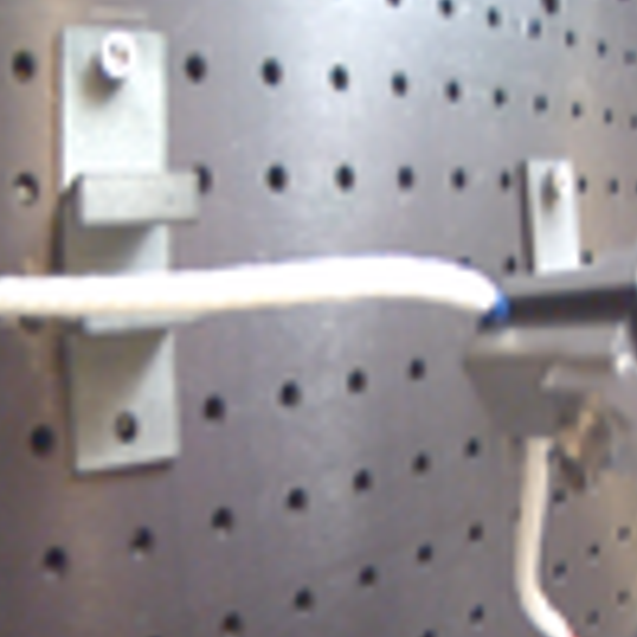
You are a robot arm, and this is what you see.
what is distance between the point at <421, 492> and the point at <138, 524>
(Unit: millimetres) 99 mm
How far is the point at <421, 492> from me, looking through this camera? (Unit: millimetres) 229 mm
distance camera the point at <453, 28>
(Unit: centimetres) 23.9 cm
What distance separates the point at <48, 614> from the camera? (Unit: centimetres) 16.4 cm
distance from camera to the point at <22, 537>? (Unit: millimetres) 161 mm
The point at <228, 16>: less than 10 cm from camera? no
